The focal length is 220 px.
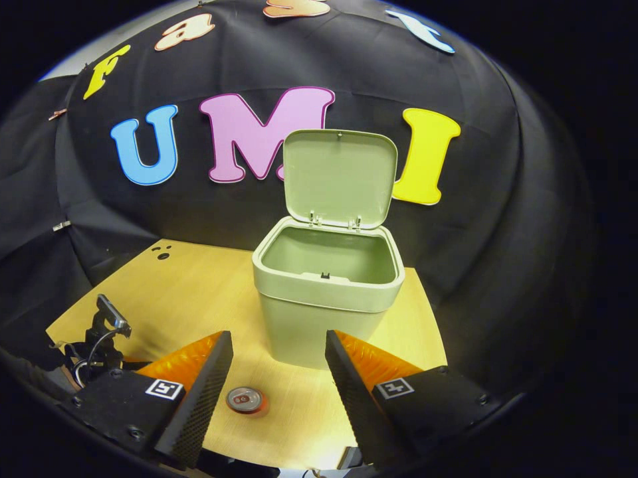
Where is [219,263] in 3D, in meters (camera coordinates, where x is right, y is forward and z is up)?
(-0.342, 0.678, -0.096)

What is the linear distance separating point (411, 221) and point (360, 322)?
454mm

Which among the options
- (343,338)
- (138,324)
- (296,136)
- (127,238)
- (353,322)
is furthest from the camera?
(127,238)

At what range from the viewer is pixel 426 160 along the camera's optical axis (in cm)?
48.1

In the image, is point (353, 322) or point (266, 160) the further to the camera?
point (266, 160)

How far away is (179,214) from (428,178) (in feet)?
2.68

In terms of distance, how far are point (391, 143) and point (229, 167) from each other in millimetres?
430

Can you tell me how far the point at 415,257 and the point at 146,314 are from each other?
86.0cm

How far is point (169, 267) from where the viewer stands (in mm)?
613

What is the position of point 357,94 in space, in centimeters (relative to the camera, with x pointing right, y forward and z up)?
(11.6, 40.2, 39.7)

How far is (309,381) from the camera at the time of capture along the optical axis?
32.5cm

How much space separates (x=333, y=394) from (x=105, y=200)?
112.1 cm

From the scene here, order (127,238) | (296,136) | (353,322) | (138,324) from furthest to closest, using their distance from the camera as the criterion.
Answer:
(127,238) > (138,324) > (296,136) > (353,322)

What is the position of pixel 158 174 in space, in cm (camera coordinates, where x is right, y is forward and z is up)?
(-50.4, 51.6, 24.7)

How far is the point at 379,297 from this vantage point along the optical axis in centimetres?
23.5

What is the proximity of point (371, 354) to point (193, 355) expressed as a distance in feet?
0.34

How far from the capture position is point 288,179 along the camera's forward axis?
371 millimetres

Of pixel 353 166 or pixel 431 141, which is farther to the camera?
pixel 431 141

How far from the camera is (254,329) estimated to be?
1.444ft

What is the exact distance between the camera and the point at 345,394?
88mm

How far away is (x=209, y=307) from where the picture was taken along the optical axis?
0.48 meters

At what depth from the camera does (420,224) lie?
0.61 m

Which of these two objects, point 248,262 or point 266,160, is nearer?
point 266,160
